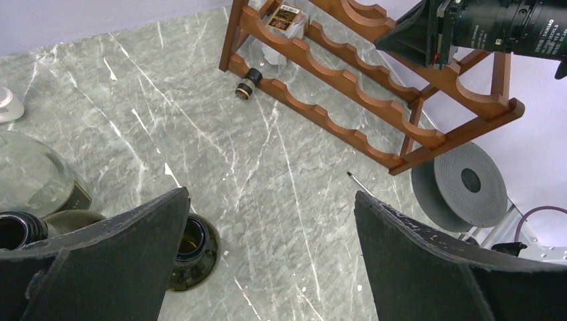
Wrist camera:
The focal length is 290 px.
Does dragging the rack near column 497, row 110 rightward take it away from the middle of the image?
yes
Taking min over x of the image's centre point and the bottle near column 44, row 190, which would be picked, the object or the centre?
the object
